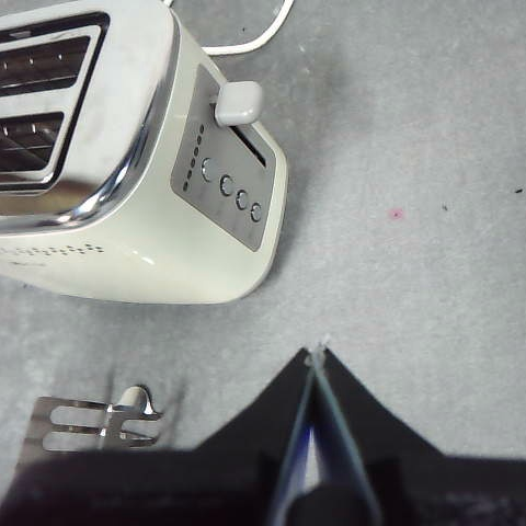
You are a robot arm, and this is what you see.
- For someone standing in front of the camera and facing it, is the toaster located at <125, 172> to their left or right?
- Right.
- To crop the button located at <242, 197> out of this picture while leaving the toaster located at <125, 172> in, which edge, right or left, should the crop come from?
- Right.
